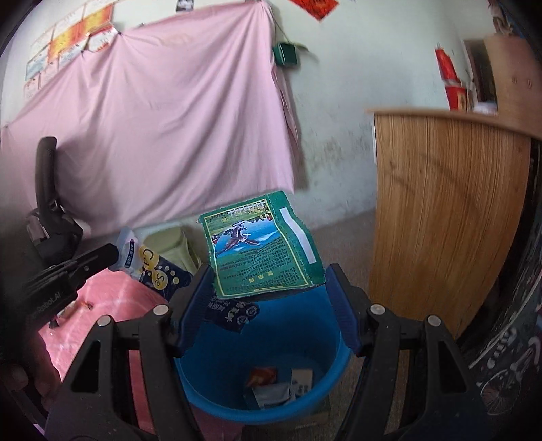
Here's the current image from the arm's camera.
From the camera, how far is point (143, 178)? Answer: From where the picture was taken, point (143, 178) is about 0.903 metres away.
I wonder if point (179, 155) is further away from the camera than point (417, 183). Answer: yes
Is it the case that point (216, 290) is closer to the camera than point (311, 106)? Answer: yes
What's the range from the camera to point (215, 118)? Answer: Seen from the camera, point (215, 118) lies at a depth of 0.896 metres.
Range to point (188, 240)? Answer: From the viewpoint of this photo, point (188, 240) is 1.121 metres away.
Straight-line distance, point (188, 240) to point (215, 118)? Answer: Taking depth into account, point (188, 240) and point (215, 118) are 0.673 metres apart.
